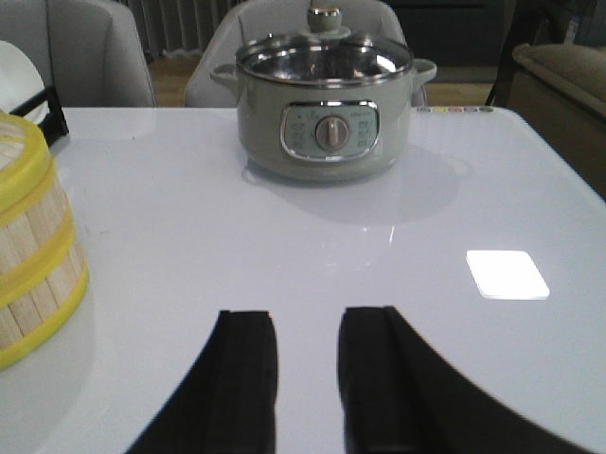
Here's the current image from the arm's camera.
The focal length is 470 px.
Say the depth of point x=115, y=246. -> 0.521 metres, roughly.
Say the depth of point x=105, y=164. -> 0.687 metres, roughly.
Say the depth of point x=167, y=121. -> 0.818 metres, roughly.
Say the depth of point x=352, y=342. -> 0.099 metres, roughly.
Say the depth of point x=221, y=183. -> 0.636 metres, roughly.
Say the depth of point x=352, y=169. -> 0.596 metres, roughly.
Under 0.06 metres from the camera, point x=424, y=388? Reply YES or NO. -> NO.
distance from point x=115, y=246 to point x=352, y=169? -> Best guess: 0.297 metres.
